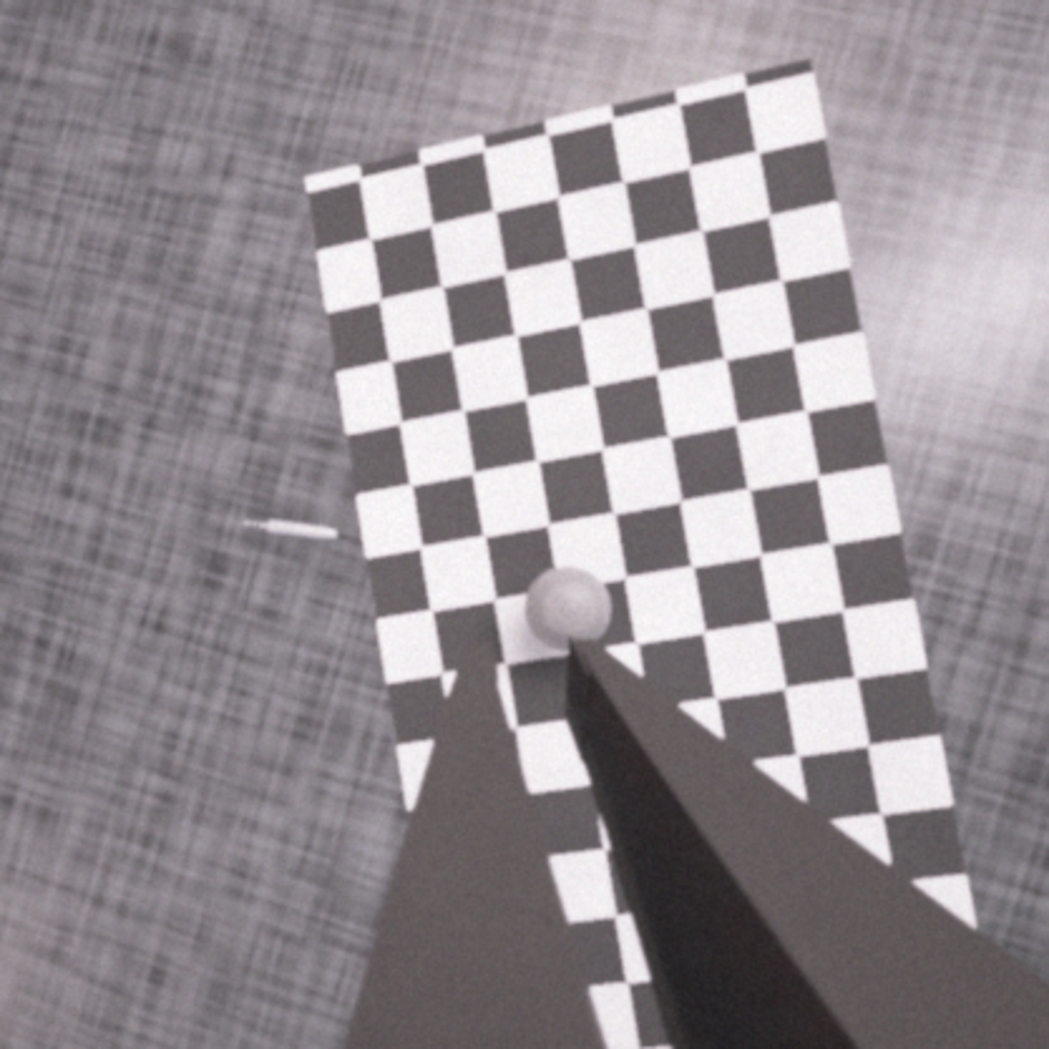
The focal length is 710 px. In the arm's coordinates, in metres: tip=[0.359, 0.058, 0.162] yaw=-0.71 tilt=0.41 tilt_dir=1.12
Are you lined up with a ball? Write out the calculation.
Ball: pixel (567, 607)
Where the gripper would land: (514, 641)
Offset right in the image ~ 0.023 m
Offset up in the image ~ 0.016 m
Image right, in the arm's axes = (cos(yaw), sin(yaw)) = (cos(-0.71), sin(-0.71)) = (0.758, -0.652)
Image up, in the arm's axes = (-sin(yaw), cos(yaw)) = (0.652, 0.758)
Move = offset right * image right + offset up * image up = 0.023 * (0.758, -0.652) + 0.016 * (0.652, 0.758) = (0.028, -0.003) m
Target = tip + move = (0.359, 0.058) + (0.028, -0.003) = (0.387, 0.055) m
Length of the move = sqrt(0.028**2 + (-0.003)**2) = 0.028 m
Lined up (within 0.02 m)? 0.028 >= 0.02, so no
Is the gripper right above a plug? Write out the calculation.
Plug: pixel (295, 529)
Where the gripper would land: (514, 641)
Offset right in the image ~ -0.109 m
Offset up in the image ~ 0.059 m
Image right, in the arm's axes = (cos(yaw), sin(yaw)) = (cos(-0.71), sin(-0.71)) = (0.758, -0.652)
Image up, in the arm's axes = (-sin(yaw), cos(yaw)) = (0.652, 0.758)
Move = offset right * image right + offset up * image up = -0.109 * (0.758, -0.652) + 0.059 * (0.652, 0.758) = (-0.044, 0.116) m
Target = tip + move = (0.359, 0.058) + (-0.044, 0.116) = (0.315, 0.174) m
Length of the move = sqrt((-0.044)**2 + 0.116**2) = 0.124 m
Lined up (within 0.02 m)? 0.124 >= 0.02, so no
